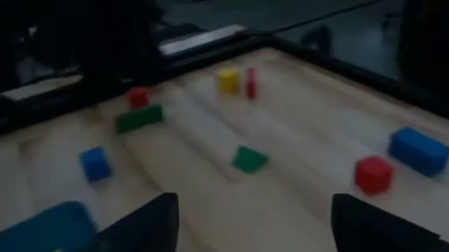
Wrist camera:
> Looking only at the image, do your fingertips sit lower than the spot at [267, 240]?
no
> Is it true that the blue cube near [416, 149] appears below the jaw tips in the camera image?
no
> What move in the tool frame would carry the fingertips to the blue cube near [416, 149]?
right: 21.4 cm; down: 9.6 cm; forward: 29.5 cm
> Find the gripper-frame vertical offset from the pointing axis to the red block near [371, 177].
down: 11.3 cm
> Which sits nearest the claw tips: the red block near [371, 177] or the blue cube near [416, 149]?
the red block
